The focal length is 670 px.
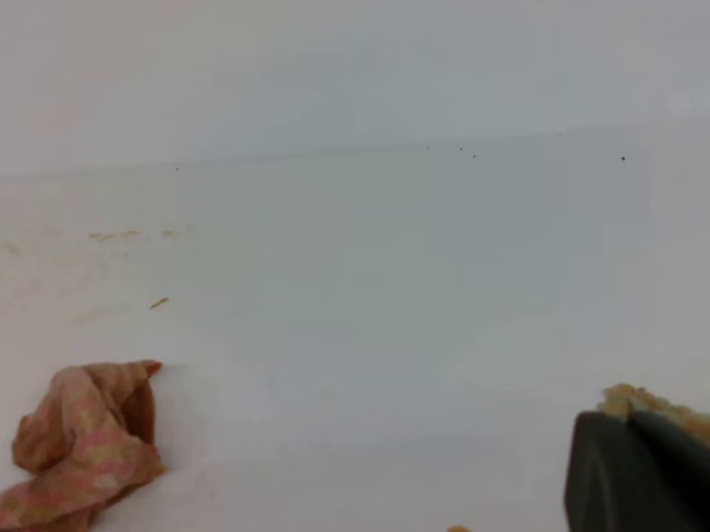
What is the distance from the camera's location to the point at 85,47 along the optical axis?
1.762ft

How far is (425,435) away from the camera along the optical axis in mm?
380

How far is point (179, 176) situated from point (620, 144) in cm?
39.4

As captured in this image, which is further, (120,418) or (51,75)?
(51,75)

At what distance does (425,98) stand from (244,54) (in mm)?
163

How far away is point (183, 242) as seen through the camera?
1.715 ft

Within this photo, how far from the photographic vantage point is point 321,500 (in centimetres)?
35.2

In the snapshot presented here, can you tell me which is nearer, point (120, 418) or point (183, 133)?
point (120, 418)

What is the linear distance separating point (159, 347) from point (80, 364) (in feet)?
0.161

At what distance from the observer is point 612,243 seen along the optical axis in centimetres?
50.3

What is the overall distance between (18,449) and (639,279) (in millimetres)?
409

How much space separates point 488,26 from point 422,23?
0.189 ft

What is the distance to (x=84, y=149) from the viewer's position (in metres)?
0.591

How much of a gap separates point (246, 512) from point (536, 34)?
1.506ft

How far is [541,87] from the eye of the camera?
0.609m

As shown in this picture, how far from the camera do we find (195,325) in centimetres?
45.5

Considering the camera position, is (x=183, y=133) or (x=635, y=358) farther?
(x=183, y=133)

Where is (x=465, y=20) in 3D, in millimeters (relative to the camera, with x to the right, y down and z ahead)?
(102, -222, 568)

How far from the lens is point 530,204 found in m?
0.543

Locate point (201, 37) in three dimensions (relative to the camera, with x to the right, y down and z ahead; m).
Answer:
(-0.114, -0.200, 0.547)

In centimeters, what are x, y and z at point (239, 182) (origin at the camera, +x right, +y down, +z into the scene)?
(-9.0, -8.9, 58.3)
